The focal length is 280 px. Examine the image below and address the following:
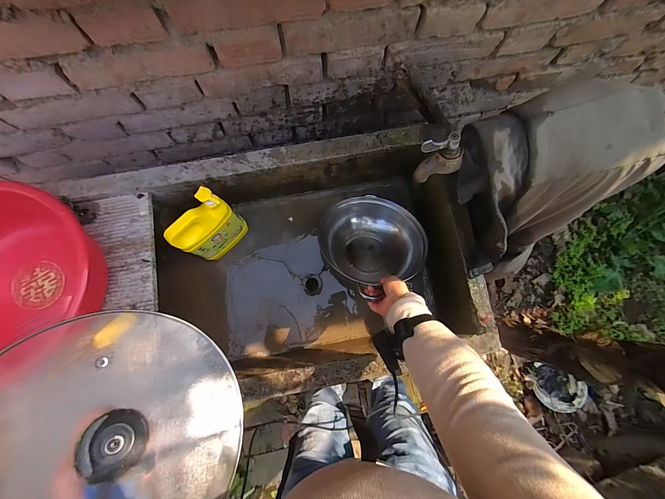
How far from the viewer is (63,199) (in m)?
0.603

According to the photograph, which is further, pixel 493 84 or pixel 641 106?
pixel 493 84

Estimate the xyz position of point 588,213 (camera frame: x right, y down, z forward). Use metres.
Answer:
(1.234, -0.174, 1.356)

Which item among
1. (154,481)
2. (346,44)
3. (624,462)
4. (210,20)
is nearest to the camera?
(154,481)

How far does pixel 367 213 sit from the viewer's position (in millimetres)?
721

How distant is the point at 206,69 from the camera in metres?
0.507

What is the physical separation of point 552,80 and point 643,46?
189 millimetres

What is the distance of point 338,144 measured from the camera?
0.642 metres

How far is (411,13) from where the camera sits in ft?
1.585

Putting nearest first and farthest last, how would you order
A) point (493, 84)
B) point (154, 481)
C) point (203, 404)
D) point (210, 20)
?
point (154, 481) < point (203, 404) < point (210, 20) < point (493, 84)

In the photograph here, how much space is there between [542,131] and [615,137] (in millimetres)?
77

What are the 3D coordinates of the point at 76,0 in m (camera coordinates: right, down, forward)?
(-0.340, -0.330, 0.371)

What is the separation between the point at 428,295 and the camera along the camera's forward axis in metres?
0.790

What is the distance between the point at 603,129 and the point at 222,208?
2.144ft

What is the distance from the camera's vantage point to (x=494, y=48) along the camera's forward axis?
0.588 metres

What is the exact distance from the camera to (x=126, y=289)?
1.908 ft

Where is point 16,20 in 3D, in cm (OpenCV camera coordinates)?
(-43.6, -31.6, 38.6)

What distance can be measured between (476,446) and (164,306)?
76.3cm

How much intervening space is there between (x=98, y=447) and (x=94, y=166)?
69.8 centimetres

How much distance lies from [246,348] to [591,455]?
1448 millimetres

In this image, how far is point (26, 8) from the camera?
0.373m

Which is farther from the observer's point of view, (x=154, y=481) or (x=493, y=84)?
(x=493, y=84)

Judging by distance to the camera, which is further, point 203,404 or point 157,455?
point 203,404
